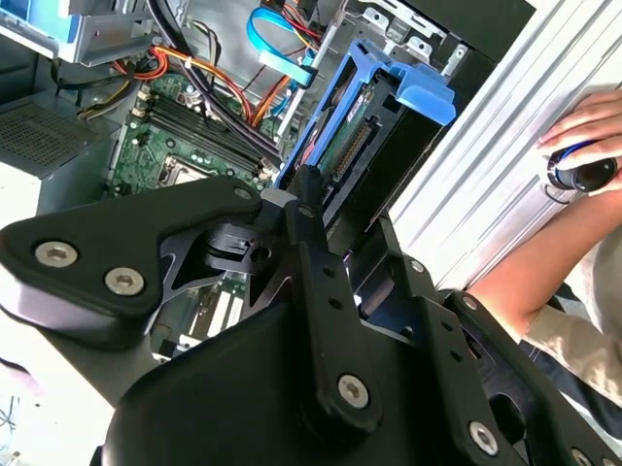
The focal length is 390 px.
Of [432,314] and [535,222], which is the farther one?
[535,222]

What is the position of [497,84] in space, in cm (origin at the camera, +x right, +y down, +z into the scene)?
(20.5, -16.1, 41.9)

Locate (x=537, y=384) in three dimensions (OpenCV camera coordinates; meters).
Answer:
(0.056, 0.038, 0.094)

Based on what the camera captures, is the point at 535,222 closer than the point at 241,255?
No

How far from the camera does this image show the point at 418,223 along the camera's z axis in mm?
509

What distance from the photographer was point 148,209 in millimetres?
87

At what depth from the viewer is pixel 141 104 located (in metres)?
0.406

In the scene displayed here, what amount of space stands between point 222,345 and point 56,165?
1.131ft

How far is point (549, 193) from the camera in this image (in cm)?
47.6

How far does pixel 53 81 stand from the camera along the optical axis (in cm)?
41.7

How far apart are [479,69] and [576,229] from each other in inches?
13.63

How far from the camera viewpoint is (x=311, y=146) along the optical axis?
169 millimetres

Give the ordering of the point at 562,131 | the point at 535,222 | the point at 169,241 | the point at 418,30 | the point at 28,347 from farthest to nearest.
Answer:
the point at 535,222 > the point at 562,131 > the point at 418,30 > the point at 169,241 > the point at 28,347

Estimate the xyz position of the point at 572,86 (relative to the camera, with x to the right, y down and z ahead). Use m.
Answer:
(0.289, -0.158, 0.418)

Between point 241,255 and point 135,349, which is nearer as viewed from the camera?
point 135,349

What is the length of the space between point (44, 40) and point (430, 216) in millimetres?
431

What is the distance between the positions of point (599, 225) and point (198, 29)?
1.703ft

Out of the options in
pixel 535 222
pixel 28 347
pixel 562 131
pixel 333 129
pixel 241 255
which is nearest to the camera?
pixel 28 347

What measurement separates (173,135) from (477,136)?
351 mm

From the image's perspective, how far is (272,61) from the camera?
0.785ft

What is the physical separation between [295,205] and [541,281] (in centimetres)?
48.2

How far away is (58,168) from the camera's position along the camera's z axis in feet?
1.100

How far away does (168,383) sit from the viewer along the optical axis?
0.059 metres
